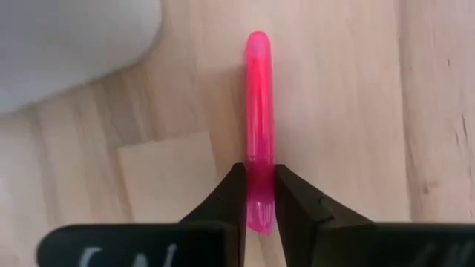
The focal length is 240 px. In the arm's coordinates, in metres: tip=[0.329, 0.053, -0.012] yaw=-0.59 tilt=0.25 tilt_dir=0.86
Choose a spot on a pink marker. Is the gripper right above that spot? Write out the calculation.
Pink marker: pixel (260, 108)
Spot straight below the gripper: (261, 177)
Offset right in the picture ≈ -0.002 m
Offset up in the picture ≈ 0.031 m
Picture right, in the arm's axes = (cos(yaw), sin(yaw)) = (cos(-0.59), sin(-0.59)) = (0.831, -0.556)
Picture up, in the arm's axes = (-sin(yaw), cos(yaw)) = (0.556, 0.831)
Move = offset right * picture right + offset up * picture up = -0.002 * (0.831, -0.556) + 0.031 * (0.556, 0.831) = (0.016, 0.027) m
Target = tip + move = (0.329, 0.053) + (0.016, 0.027) = (0.345, 0.080) m
Distance to move = sqrt(0.016^2 + 0.027^2) = 0.031 m
Lined up (within 0.02 m)? 0.031 >= 0.02, so no
